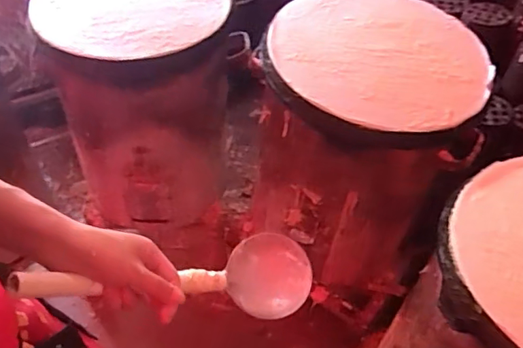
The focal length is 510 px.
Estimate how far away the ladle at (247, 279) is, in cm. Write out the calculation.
Endpoints: (11, 275), (312, 275)
True size ≈ 29.4 cm
Size in the image = 312 - 11 = 301 px
Distance from the camera = focal length * true size / size in the image = 510 * 29.4 / 301 = 49.8 cm
